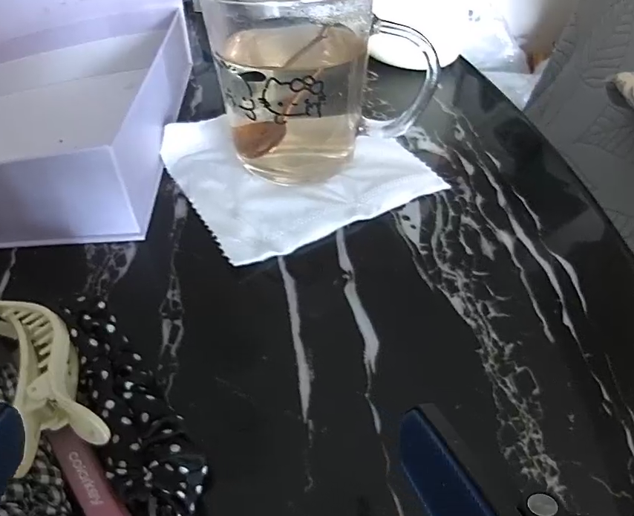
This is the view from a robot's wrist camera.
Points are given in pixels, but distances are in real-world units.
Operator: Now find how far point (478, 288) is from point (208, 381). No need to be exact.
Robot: around 13 centimetres
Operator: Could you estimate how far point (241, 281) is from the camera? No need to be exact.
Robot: around 21 centimetres
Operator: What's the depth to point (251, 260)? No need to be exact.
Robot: around 21 centimetres
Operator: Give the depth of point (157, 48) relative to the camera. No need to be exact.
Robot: around 35 centimetres
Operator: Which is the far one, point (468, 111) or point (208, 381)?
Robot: point (468, 111)
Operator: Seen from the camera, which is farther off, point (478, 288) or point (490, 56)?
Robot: point (490, 56)
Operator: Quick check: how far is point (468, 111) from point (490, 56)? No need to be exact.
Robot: around 176 centimetres
